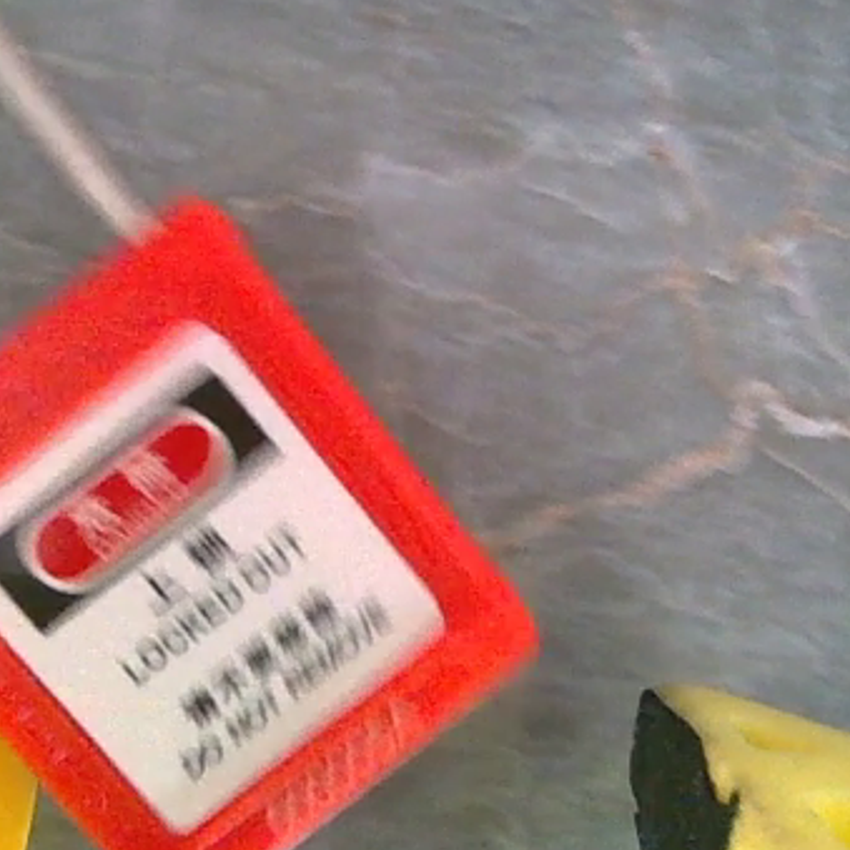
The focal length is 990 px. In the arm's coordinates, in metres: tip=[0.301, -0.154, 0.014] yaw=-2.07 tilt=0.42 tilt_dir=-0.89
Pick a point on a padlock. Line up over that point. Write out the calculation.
Padlock: pixel (176, 605)
Where the gripper would land: (338, 743)
Offset right in the picture ≈ -0.015 m
Offset up in the picture ≈ 0.019 m
Picture right, in the arm's axes = (cos(yaw), sin(yaw)) = (cos(-2.07), sin(-2.07)) = (-0.479, -0.878)
Picture up, in the arm's axes = (-sin(yaw), cos(yaw)) = (0.878, -0.479)
Move = offset right × picture right + offset up × picture up = -0.015 × (-0.479, -0.878) + 0.019 × (0.878, -0.479) = (0.024, 0.004) m
Goal = tip + move = (0.301, -0.154) + (0.024, 0.004) = (0.325, -0.150) m
Distance to move = √(0.024² + 0.004²) = 0.024 m
Lined up already (within 0.02 m)? 0.024 ≥ 0.02, so no
